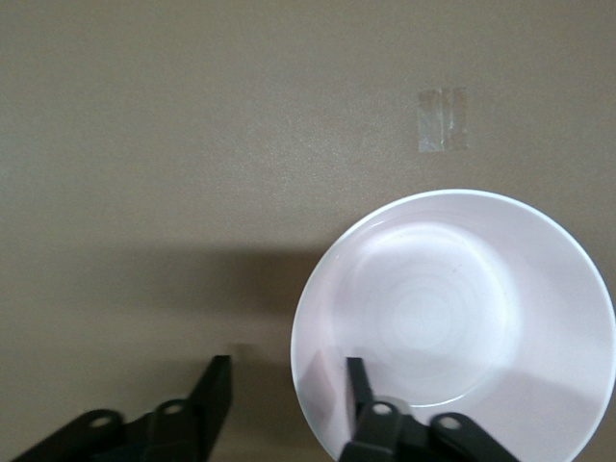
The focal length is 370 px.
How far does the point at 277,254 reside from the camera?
0.17m

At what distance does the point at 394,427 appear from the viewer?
0.11 m

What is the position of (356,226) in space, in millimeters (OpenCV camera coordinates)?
(19, -4, 156)

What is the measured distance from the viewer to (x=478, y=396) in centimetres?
17.1

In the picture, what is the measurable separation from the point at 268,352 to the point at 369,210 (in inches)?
3.23

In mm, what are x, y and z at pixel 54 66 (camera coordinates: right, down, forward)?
(-115, -76, 166)

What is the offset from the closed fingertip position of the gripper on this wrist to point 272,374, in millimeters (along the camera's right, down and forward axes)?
(-8, 4, 13)

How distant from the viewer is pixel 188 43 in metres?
0.17

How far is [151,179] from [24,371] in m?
0.11

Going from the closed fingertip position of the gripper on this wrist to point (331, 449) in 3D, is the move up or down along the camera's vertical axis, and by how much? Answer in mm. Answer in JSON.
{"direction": "down", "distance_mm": 21}

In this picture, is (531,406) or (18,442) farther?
(18,442)

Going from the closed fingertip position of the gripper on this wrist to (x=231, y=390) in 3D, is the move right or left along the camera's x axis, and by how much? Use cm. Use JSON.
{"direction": "left", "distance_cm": 2.4}

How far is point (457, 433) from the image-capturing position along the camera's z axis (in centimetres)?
10.2

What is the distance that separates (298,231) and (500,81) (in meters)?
0.11

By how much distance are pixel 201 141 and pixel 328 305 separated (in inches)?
3.69

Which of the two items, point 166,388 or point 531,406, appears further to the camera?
point 166,388

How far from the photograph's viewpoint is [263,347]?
177 millimetres

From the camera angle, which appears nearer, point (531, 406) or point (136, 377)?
point (531, 406)

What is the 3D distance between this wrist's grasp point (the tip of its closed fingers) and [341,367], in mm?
25

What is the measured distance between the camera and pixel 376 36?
164 millimetres

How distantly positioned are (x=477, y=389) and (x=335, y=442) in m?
0.07

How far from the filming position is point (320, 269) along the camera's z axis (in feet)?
0.52

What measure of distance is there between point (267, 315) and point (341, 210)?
0.197 feet

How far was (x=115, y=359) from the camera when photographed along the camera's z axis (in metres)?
0.18

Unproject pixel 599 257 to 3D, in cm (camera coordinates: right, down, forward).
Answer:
(13.3, 1.0, 17.1)
